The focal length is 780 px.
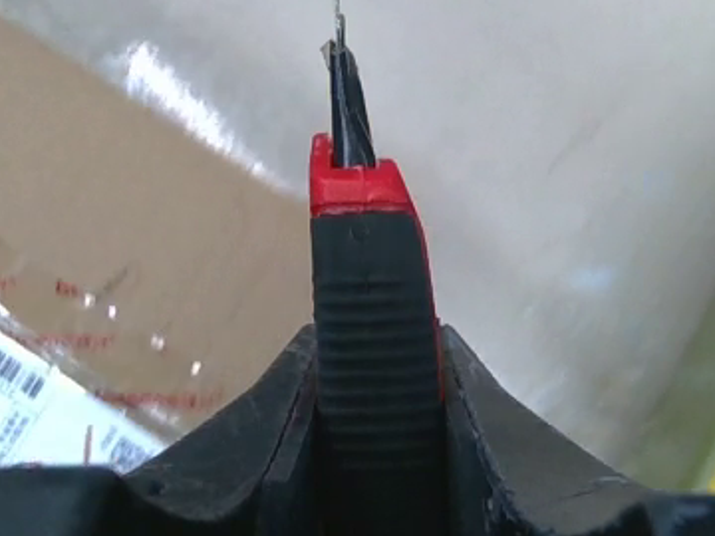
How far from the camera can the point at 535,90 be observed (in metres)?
0.488

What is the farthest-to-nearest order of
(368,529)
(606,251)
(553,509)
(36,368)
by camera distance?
(606,251) → (36,368) → (368,529) → (553,509)

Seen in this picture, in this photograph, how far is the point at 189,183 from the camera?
0.295 meters

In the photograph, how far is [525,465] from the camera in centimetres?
8.2

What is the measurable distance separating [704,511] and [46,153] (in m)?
0.298

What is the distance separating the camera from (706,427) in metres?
0.302

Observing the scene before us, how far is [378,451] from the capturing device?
10.2 centimetres

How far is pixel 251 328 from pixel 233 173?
59 millimetres

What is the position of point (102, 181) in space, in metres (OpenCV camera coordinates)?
(-0.095, -0.032, 0.295)

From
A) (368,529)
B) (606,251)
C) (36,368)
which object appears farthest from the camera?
(606,251)

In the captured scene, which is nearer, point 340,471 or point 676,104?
point 340,471

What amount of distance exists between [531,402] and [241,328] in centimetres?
23.6

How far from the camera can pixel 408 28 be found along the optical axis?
0.498 metres

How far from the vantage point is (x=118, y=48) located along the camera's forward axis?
504mm

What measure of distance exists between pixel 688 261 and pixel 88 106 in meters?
0.353

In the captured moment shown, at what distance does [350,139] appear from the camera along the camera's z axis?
0.109 meters

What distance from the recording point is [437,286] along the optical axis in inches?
18.61

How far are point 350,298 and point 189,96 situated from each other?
0.423 meters

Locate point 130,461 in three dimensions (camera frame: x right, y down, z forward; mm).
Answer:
(-80, 68, 278)

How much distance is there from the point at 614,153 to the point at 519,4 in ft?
0.377

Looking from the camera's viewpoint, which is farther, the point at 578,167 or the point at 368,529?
the point at 578,167

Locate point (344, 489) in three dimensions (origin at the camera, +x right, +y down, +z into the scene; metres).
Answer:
(-0.002, 0.028, 0.101)
